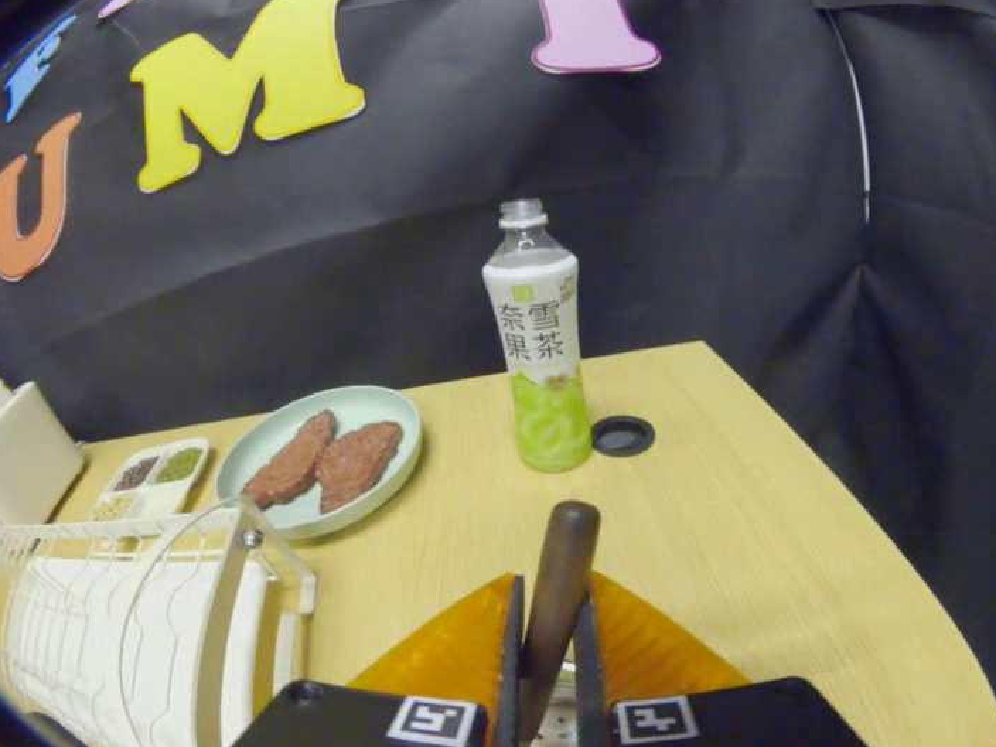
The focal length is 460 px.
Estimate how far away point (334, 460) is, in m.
0.356
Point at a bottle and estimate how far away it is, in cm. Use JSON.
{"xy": [534, 269], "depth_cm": 25.2}
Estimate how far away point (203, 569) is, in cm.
25.0
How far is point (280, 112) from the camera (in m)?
0.359
